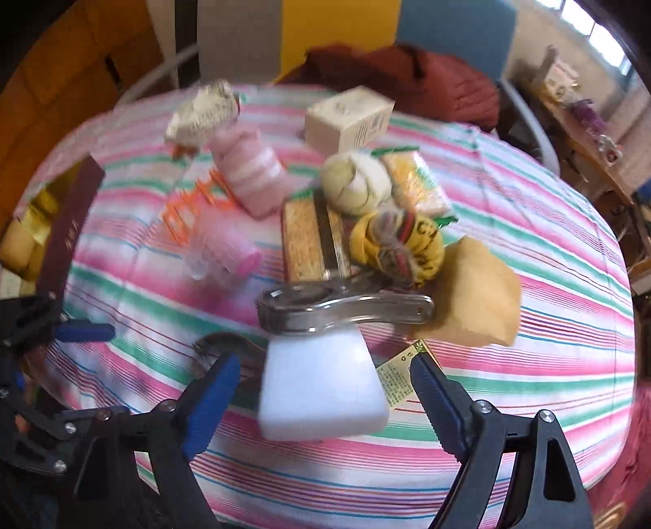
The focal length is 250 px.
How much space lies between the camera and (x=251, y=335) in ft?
0.67

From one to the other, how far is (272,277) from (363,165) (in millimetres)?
123

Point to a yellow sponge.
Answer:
[476,293]

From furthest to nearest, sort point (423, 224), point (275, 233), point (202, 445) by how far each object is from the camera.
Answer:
point (275, 233) → point (423, 224) → point (202, 445)

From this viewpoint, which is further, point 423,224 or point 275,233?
point 275,233

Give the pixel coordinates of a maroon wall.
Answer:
(69, 228)

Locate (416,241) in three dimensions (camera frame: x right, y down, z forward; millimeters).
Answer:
(61, -25, 158)

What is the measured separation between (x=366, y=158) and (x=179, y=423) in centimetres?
20.6

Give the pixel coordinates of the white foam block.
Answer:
(322, 383)

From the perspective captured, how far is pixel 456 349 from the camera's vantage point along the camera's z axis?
19.4 cm

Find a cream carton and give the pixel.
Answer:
[350,118]

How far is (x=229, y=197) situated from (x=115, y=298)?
0.17 m

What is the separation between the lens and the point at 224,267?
0.20 m

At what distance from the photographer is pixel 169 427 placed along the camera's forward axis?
0.188 feet

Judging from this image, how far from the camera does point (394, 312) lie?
14.8 cm

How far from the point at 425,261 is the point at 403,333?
6.8cm

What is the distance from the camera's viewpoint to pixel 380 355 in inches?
7.43

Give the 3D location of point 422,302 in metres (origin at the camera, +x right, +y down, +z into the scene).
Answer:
(0.061, 0.016, 0.149)

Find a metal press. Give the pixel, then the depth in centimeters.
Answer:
(346,311), 14.3 centimeters

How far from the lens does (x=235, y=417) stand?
174 mm

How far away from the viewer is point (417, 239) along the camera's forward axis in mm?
158

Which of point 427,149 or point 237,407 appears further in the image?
point 427,149
